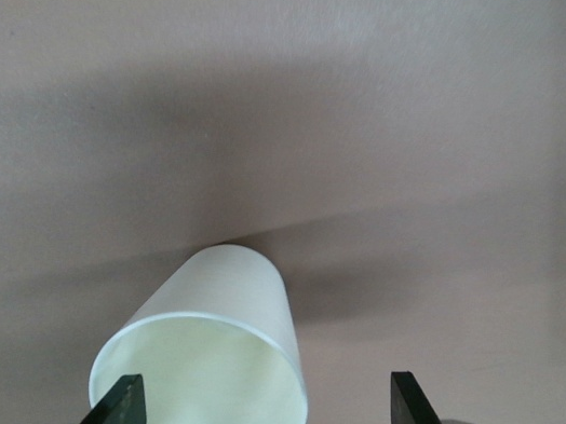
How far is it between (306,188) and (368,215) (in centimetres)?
3.4

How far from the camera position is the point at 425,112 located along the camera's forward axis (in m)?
0.19

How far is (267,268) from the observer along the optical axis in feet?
0.65

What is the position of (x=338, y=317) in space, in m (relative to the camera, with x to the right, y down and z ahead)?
(0.030, 0.057, 0.223)

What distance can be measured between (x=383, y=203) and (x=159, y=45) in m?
0.12

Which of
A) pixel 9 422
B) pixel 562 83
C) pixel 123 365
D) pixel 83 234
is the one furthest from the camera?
pixel 9 422

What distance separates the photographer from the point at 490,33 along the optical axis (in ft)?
0.59

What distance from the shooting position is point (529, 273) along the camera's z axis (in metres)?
0.21

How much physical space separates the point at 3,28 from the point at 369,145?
166 millimetres

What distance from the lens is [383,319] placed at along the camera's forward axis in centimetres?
22.3

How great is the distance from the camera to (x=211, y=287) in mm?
153

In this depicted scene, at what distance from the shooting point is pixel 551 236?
0.21 m

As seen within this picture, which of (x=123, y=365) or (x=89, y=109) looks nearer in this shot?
(x=123, y=365)

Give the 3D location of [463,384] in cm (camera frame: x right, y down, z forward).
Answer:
(10.5, 10.1, 23.5)

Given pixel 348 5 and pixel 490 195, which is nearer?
pixel 348 5

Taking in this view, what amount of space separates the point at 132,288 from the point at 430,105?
0.569ft

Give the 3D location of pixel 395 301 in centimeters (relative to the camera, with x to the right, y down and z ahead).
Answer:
(6.0, 4.8, 21.9)

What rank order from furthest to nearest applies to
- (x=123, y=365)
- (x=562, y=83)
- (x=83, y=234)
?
(x=83, y=234), (x=562, y=83), (x=123, y=365)

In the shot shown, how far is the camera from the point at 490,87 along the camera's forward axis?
0.609 feet

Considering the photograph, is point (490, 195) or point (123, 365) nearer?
point (123, 365)

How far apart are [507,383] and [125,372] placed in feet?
0.69

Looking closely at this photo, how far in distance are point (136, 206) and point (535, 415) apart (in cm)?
26.0

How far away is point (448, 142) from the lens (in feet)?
0.63
